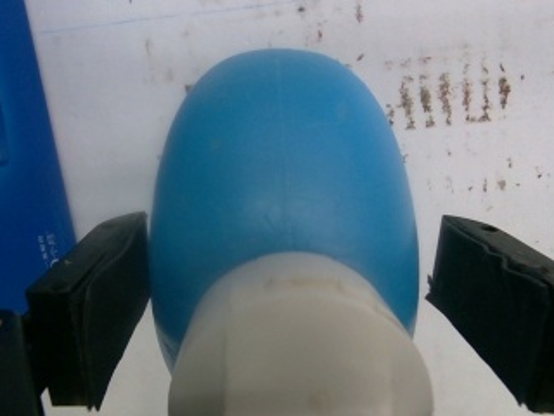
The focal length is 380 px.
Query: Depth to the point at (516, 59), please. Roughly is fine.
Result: 9 inches
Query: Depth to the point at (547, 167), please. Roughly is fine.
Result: 9 inches
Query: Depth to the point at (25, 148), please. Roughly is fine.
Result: 7 inches
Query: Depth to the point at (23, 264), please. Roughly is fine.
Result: 7 inches
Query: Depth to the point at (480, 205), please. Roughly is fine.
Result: 9 inches
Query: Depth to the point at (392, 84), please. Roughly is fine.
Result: 9 inches
